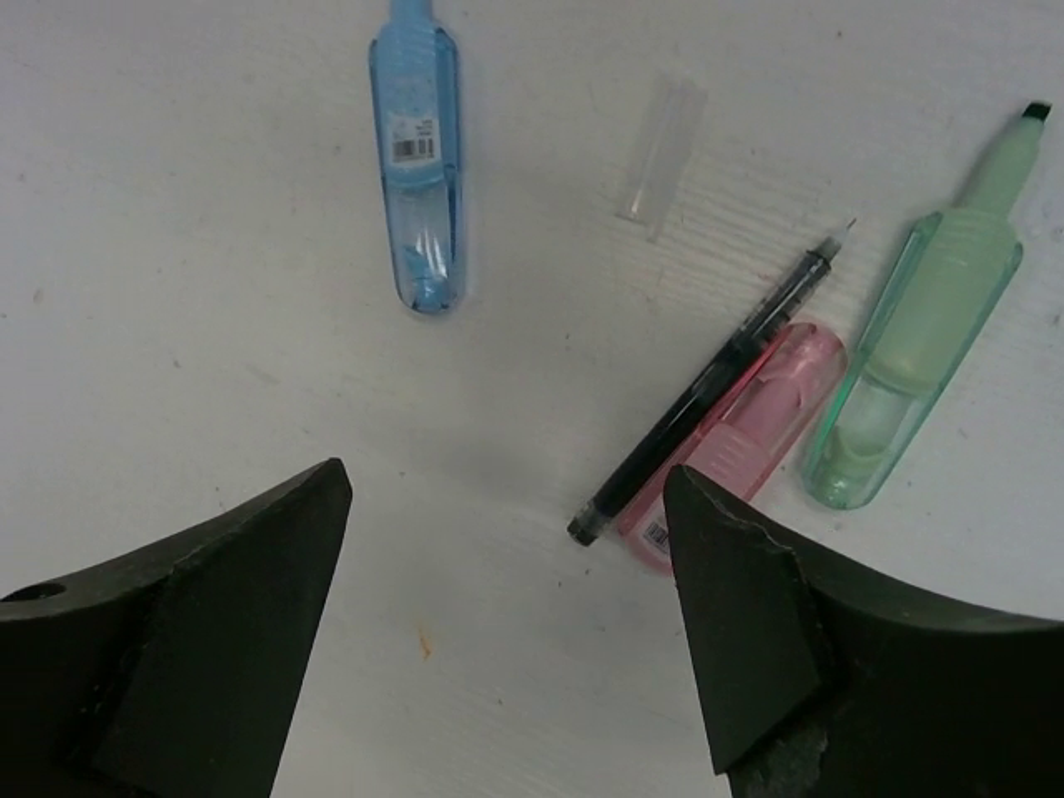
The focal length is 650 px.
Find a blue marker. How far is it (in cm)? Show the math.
Position in the image: (411, 54)
Opposite edges: (379, 158), (459, 155)
Apparent size = √((459 - 379)² + (158 - 155)²) = 80 px
Physical size ≈ 2.4 cm
Depth = focal length × physical size / apparent size = 650 × 2.4 / 80 = 19.5 cm
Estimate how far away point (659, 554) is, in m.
0.20
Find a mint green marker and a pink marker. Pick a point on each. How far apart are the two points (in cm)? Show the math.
Mint green marker: pixel (958, 261), depth ≈ 16.7 cm
Pink marker: pixel (752, 428), depth ≈ 18.7 cm
Difference in the image plane ≈ 6.5 cm
Depth difference = 18.7 - 16.7 = 2.0 cm
Straight-line distance = √(difference in the image plane² + depth difference²) = √(6.5² + 2.0²) = 6.8 cm
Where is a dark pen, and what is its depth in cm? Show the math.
Position in the image: (777, 308)
Opposite edges: (575, 540), (855, 219)
Apparent size = √((855 - 575)² + (540 - 219)²) = 426 px
Physical size ≈ 12.5 cm
Depth = focal length × physical size / apparent size = 650 × 12.5 / 426 = 19.1 cm
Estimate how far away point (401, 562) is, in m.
0.23
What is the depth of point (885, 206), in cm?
18.0
